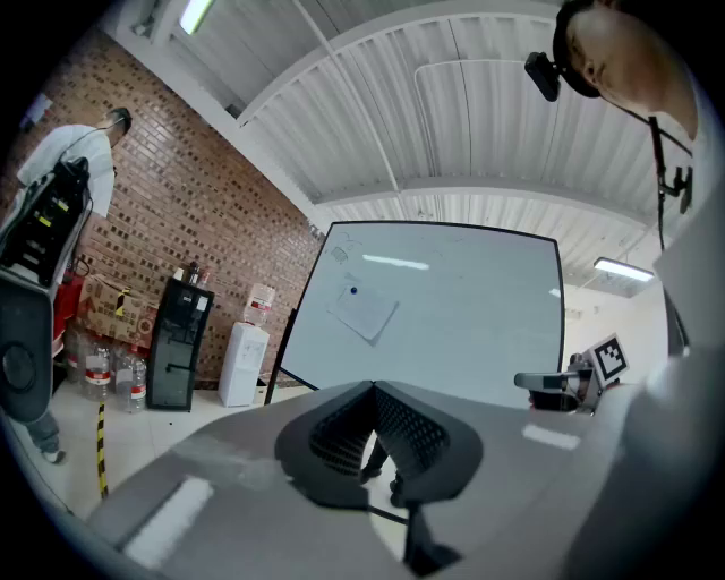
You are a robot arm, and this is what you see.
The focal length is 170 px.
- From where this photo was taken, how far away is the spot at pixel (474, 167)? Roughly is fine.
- 116 cm
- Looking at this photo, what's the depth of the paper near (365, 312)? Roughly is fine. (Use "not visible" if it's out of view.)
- 73 cm
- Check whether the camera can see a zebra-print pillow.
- nope
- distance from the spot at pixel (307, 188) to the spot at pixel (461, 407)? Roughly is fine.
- 258 cm
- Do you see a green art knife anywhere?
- nope
